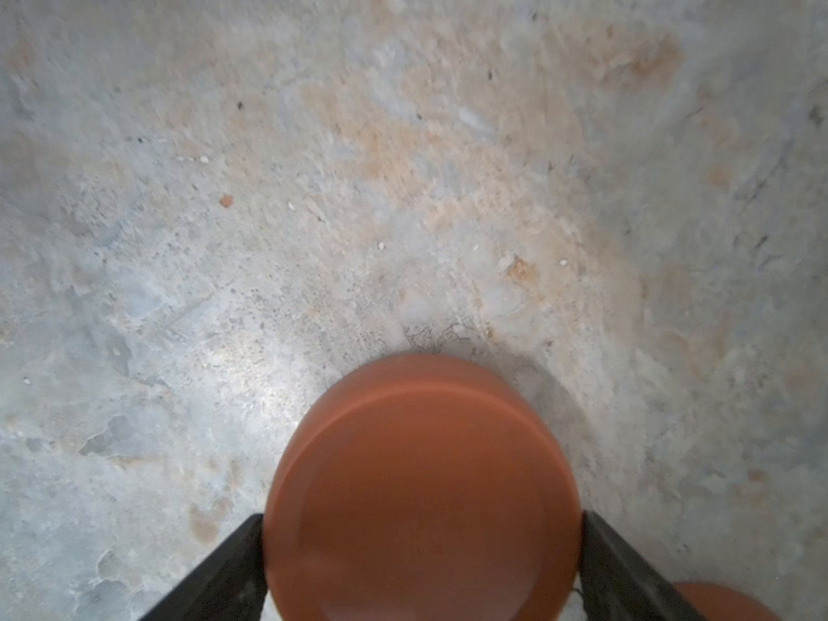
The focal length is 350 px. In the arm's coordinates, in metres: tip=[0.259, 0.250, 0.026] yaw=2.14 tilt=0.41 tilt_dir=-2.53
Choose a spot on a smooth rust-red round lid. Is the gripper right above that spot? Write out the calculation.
Smooth rust-red round lid: pixel (423, 516)
Where the gripper would land: (418, 528)
Offset right in the image ≈ 0.001 m
Offset up in the image ≈ 0.010 m
Image right, in the arm's axes = (cos(yaw), sin(yaw)) = (cos(2.14), sin(2.14)) = (-0.539, 0.842)
Image up, in the arm's axes = (-sin(yaw), cos(yaw)) = (-0.842, -0.539)
Move = offset right * image right + offset up * image up = 0.001 * (-0.539, 0.842) + 0.010 * (-0.842, -0.539) = (-0.009, -0.005) m
Target = tip + move = (0.259, 0.250) + (-0.009, -0.005) = (0.250, 0.245) m
Distance to move = sqrt((-0.009)^2 + (-0.005)^2) = 0.010 m
Lined up (within 0.02 m)? 0.010 < 0.02, so yes
